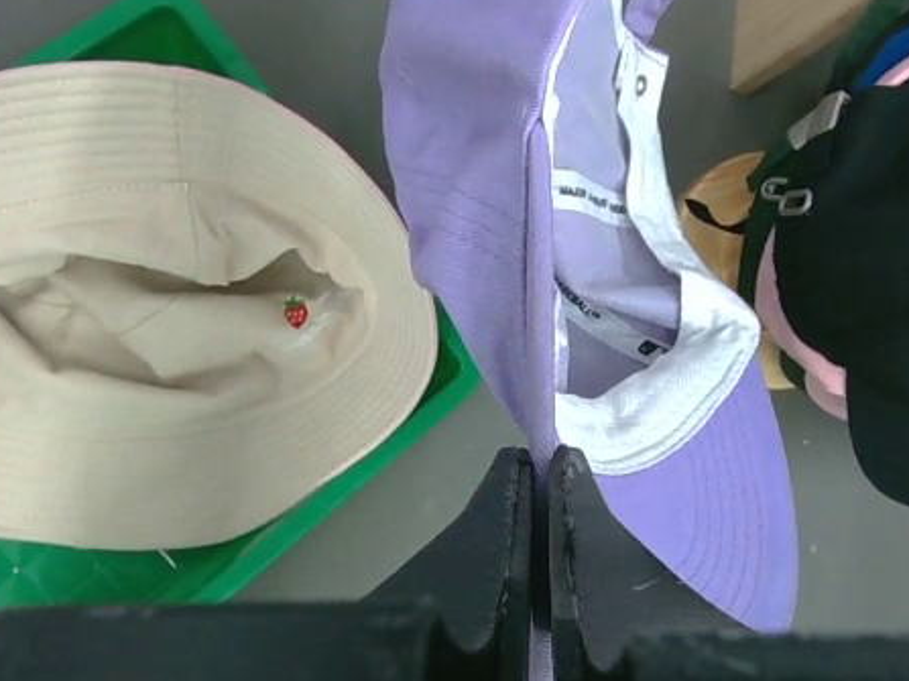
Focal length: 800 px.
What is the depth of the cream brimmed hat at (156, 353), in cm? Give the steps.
Real span ≈ 23.4 cm
Edges: (156, 68), (156, 547)
Span in the image = 547 - 68 = 479 px
Distance from the camera = focal length · real span / span in the image = 800 · 23.4 / 479 = 39.1 cm
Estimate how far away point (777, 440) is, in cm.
27.9
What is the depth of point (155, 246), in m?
0.363
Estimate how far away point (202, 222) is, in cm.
37.1
